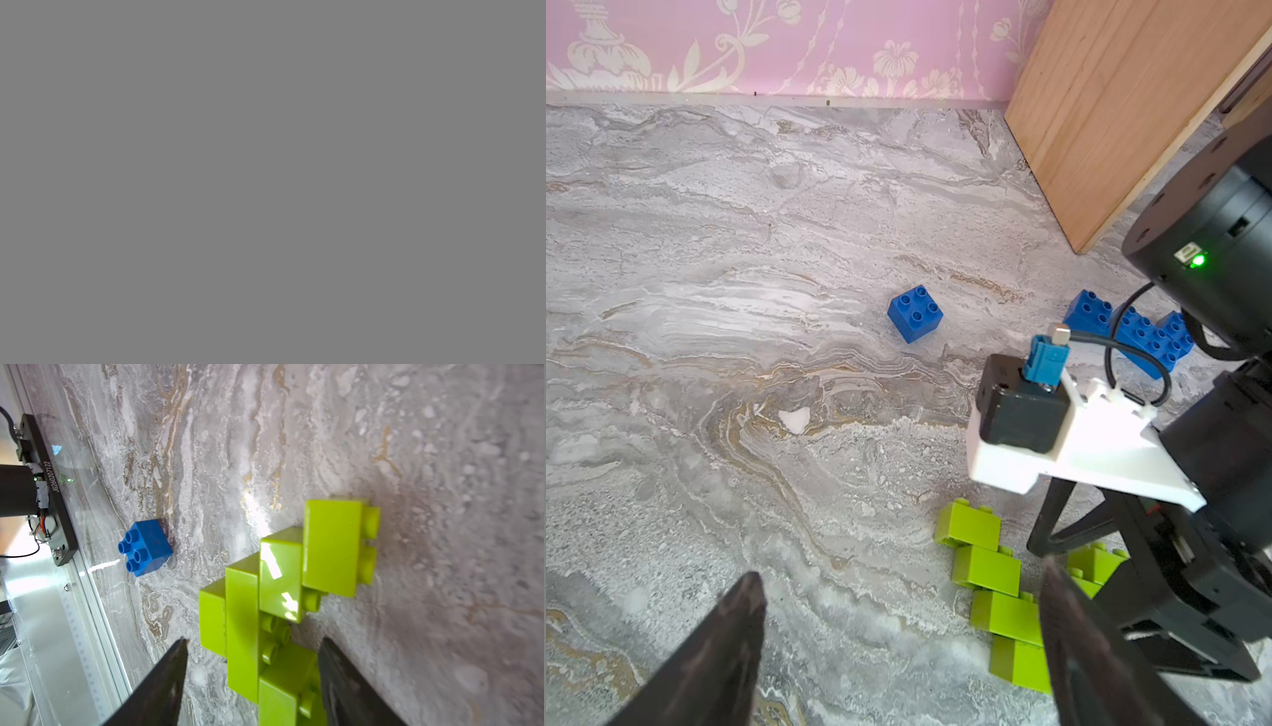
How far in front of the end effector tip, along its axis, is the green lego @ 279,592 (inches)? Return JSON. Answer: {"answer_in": 0.4}
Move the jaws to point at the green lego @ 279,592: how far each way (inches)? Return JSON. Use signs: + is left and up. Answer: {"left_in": -0.5, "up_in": 0.9}
